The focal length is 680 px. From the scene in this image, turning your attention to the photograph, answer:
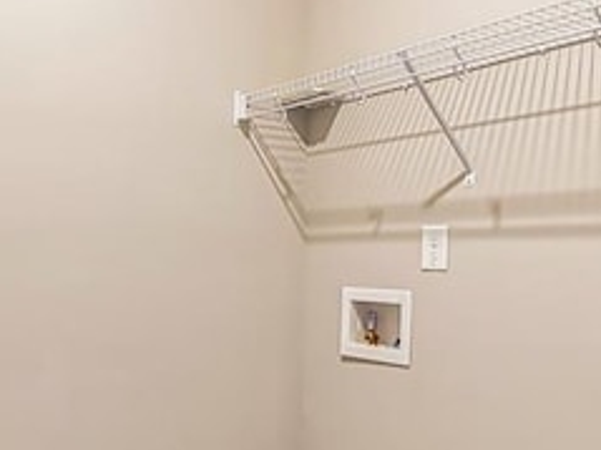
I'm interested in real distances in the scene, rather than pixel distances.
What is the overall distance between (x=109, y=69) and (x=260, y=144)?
57 centimetres

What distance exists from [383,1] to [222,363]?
119 centimetres

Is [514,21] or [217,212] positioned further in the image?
[217,212]

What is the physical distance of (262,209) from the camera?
2227 millimetres

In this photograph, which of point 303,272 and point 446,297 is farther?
point 303,272

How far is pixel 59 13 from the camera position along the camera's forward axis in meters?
1.75

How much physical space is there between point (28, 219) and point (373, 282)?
1037 millimetres

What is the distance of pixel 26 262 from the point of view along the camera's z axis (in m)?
1.66

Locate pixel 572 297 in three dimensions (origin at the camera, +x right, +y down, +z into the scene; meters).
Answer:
(0.62, 0.18, 1.73)

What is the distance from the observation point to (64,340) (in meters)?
1.72

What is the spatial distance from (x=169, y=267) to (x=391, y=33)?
943mm

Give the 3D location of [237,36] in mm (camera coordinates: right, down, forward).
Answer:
(-215, -582, 2179)

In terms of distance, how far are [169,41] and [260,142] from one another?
17.1 inches

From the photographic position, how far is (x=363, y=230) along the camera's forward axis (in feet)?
7.11

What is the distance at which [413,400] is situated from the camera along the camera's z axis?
6.62ft

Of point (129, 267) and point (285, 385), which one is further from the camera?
point (285, 385)

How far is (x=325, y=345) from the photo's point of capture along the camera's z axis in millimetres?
2259

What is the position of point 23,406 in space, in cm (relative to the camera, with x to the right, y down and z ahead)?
(-72, 47, 164)

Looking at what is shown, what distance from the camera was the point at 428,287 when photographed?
2.00 metres

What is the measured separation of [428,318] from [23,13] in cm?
136

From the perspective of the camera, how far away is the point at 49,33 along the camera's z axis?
68.2 inches
